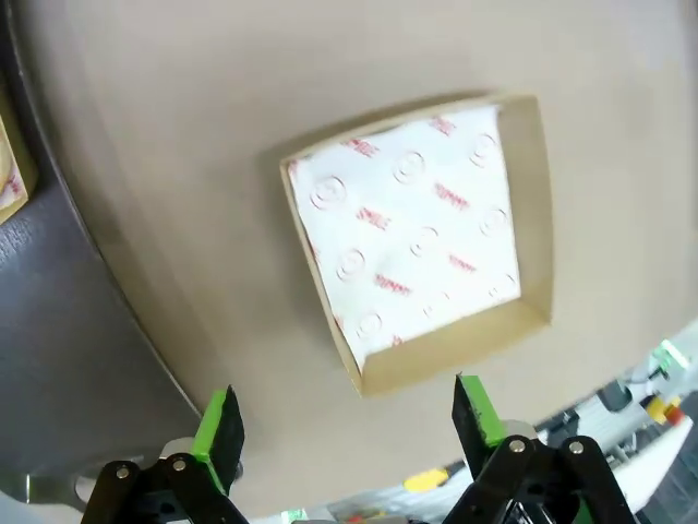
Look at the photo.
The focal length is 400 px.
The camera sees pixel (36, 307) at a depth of 188 millimeters.
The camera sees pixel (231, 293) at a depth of 212 millimeters.
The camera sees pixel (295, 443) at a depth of 270 millimeters.
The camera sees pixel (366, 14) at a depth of 164 millimeters.
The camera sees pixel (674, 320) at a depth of 315 millimeters.
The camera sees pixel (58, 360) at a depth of 205 millimeters.
